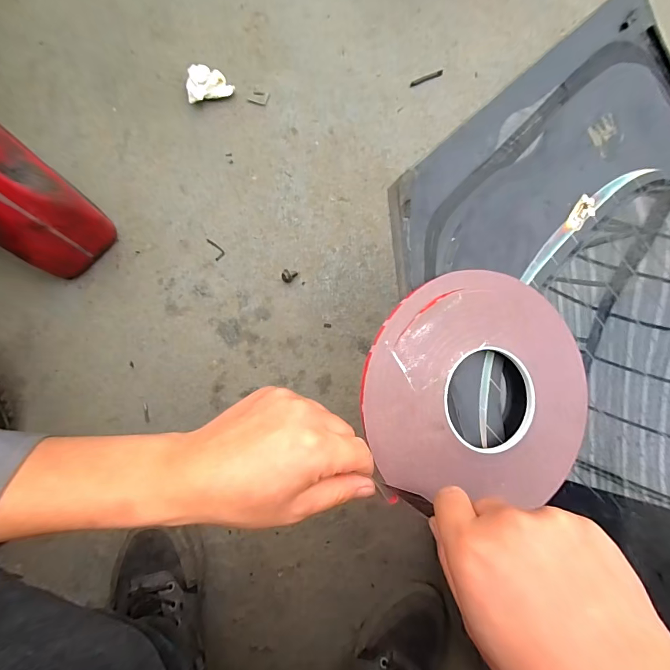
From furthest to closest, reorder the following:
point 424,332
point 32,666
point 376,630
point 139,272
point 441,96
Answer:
point 441,96 → point 139,272 → point 376,630 → point 424,332 → point 32,666

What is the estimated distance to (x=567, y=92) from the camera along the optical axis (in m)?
0.299

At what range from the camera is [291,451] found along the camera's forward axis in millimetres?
201

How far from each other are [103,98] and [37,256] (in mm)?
300

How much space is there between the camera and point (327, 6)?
606 millimetres

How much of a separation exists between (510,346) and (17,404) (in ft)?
1.973

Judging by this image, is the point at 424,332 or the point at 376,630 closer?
the point at 424,332

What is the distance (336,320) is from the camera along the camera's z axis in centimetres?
53.8

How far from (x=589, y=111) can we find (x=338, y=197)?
334 millimetres

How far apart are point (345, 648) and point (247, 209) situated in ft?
2.082

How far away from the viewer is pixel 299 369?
52.3 cm

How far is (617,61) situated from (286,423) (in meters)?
0.411

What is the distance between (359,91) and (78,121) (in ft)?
1.436

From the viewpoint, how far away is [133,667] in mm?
214

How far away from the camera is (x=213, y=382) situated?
51.1 centimetres

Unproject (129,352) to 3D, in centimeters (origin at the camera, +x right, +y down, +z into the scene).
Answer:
(-29.1, 2.5, 50.8)

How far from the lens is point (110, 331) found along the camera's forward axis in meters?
0.511

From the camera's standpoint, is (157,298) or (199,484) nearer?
(199,484)

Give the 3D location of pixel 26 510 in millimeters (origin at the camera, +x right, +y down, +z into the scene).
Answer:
(-150, 85, 174)

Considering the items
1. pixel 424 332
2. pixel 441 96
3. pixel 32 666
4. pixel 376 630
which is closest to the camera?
pixel 32 666

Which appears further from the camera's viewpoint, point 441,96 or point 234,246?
point 441,96

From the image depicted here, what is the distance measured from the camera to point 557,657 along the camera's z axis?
0.465ft

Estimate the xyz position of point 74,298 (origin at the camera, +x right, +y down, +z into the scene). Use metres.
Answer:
(-0.371, -0.052, 0.510)
